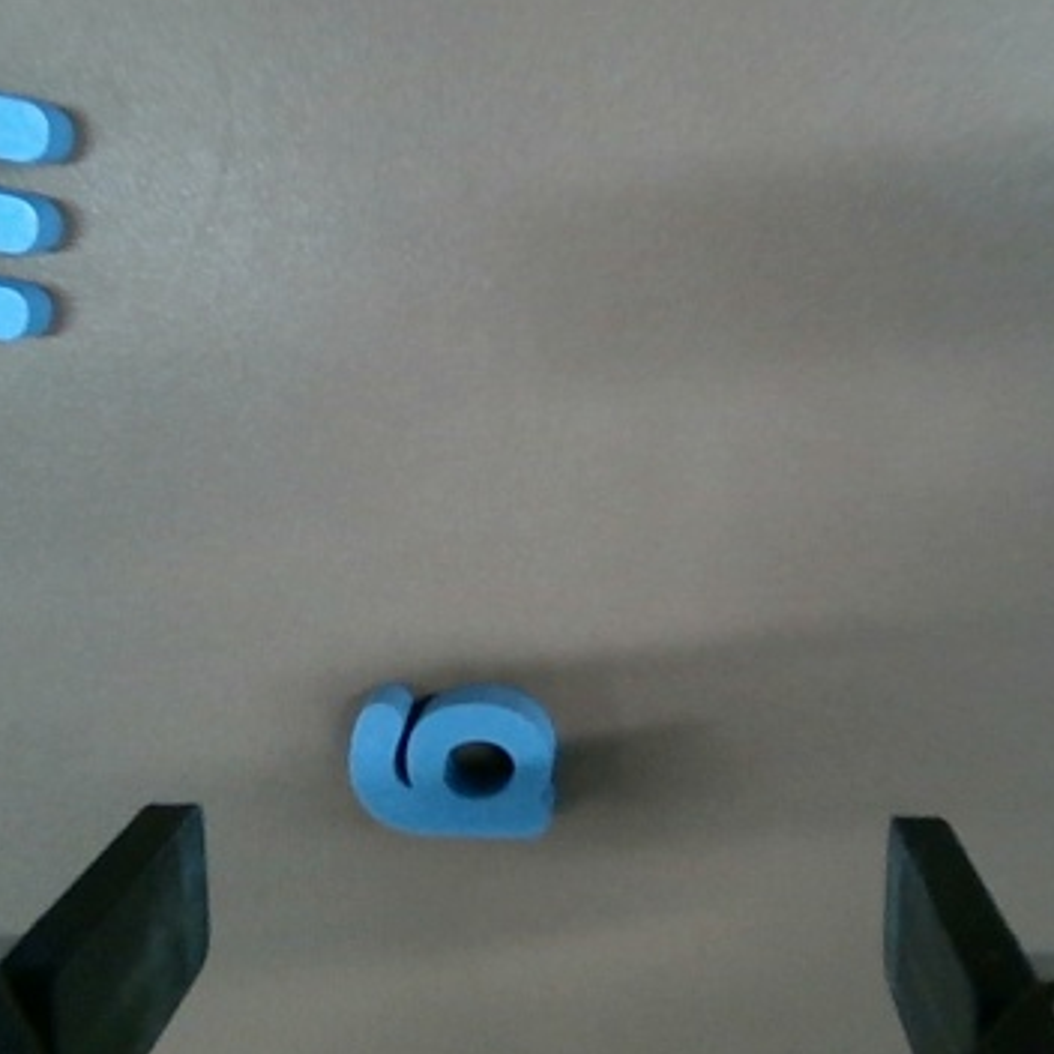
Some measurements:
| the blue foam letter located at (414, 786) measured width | 0.033 m |
